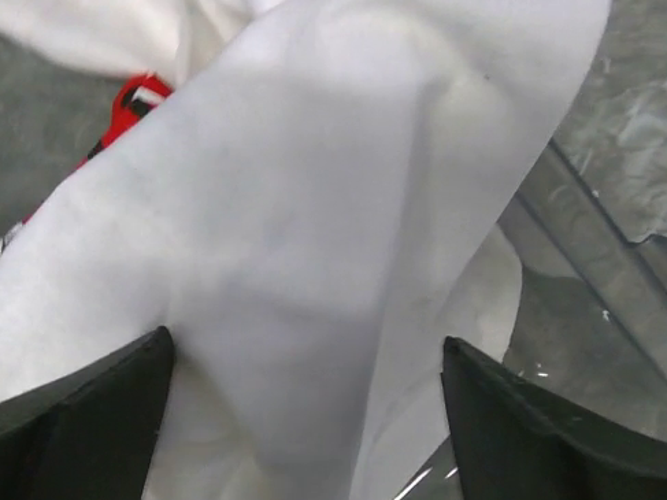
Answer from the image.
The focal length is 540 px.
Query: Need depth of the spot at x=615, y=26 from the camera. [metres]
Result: 0.237 metres.
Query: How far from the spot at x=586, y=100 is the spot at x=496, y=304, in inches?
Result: roughly 3.9 inches
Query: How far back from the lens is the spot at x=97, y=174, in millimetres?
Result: The camera is 136 millimetres from the spot at x=97, y=174.
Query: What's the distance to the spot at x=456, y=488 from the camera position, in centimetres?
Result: Roughly 28.5 centimetres from the viewpoint.
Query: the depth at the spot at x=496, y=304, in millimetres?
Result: Around 251 millimetres.
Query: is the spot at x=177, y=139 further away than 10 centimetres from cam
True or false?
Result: true
